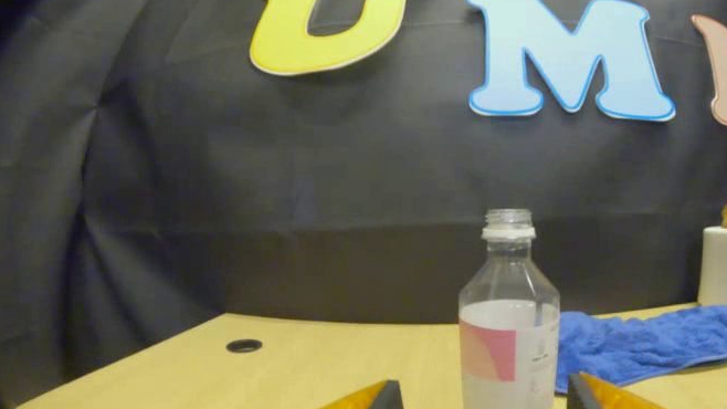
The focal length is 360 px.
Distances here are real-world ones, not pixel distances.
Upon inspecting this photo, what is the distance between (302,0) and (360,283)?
2.166ft

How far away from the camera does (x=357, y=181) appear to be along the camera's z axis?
0.574 m

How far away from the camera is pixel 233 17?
69.6 centimetres

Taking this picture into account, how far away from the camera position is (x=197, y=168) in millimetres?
667

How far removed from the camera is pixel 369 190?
1.862 feet

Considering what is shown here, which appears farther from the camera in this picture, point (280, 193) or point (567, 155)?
point (280, 193)

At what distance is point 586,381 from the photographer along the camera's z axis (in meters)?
0.105

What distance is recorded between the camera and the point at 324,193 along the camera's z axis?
0.589 m

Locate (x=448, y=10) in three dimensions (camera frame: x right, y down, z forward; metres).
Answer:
(0.124, -0.413, 0.559)

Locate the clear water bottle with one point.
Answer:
[508,345]

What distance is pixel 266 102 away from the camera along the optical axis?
2.077 ft

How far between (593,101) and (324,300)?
0.592m

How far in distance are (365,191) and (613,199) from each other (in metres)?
0.400

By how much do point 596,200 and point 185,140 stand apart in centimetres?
79.2

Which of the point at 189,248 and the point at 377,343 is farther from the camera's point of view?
the point at 189,248

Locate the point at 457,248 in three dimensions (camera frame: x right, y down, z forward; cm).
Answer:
(14.4, 7.6, 52.6)

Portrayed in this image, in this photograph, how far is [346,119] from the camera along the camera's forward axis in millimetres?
586

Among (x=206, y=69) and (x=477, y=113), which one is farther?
(x=206, y=69)
